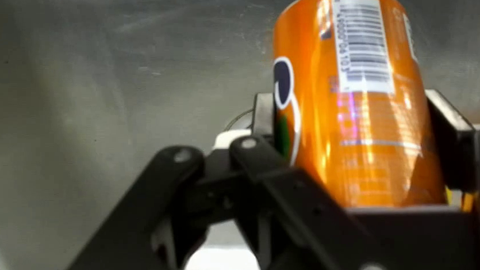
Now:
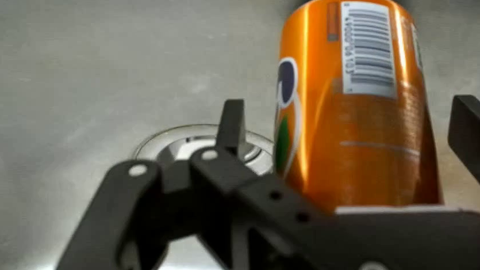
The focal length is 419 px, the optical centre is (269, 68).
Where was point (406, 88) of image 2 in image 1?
moved
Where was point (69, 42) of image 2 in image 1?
[187, 42]
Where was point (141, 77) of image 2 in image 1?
[230, 66]
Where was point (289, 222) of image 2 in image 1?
on the gripper
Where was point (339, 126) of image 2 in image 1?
moved
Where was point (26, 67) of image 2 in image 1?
[160, 63]
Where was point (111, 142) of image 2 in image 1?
[208, 124]
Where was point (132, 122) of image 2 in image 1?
[222, 104]
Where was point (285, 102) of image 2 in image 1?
on the gripper
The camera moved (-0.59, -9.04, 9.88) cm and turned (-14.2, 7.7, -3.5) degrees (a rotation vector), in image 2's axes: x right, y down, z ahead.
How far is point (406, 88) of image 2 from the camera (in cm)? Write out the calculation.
Match in image 1: it moved, so can't triangulate
Depth ≈ 14.3 cm
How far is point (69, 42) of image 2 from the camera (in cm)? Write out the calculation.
Match in image 1: (187, 42)
Lens distortion: small
Without the rotation = (187, 42) rotated by (14.2, -7.7, 3.5) degrees = (126, -77)
Shift in y = -77 - 42 = -119 px
Pixels from centre = -77 - 68 = -145 px
Depth = (focal length × move down - pixels from centre × move ahead) / shift = (419 × (-9.04) - (-145) × 9.88) / (-119) = (-3787.76 - (-1432.6)) / (-119) = -2355.16 / (-119) = 19.8 cm
